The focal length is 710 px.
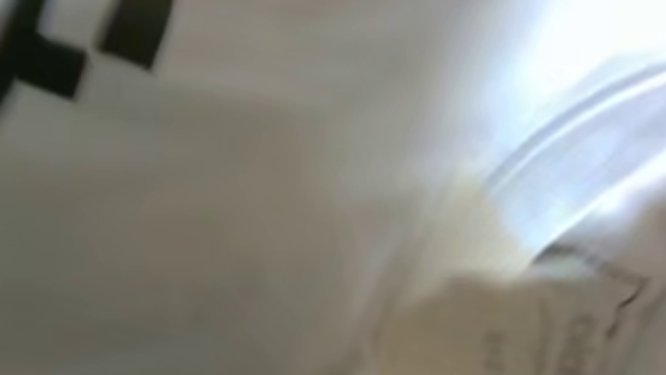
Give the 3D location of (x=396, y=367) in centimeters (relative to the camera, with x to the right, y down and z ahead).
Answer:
(1.2, 3.7, 14.8)

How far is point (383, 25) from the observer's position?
0.162m

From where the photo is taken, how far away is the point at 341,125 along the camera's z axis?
0.153 meters

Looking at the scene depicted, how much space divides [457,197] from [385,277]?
2.4 centimetres

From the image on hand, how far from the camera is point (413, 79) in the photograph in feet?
0.530

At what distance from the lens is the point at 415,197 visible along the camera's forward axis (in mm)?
157

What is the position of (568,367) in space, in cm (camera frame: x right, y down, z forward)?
(4.7, 3.7, 15.5)

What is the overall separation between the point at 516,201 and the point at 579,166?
15 millimetres

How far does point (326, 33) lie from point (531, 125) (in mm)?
48

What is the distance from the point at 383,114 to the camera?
0.158m

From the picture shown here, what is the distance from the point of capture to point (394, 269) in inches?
6.02

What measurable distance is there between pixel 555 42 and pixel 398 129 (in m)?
0.039

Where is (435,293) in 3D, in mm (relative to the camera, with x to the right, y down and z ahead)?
(21, 23, 156)

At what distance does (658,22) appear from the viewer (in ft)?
0.554

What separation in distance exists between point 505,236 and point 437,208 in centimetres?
1.6

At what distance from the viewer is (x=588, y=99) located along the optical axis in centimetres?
16.6

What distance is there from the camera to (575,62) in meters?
0.167
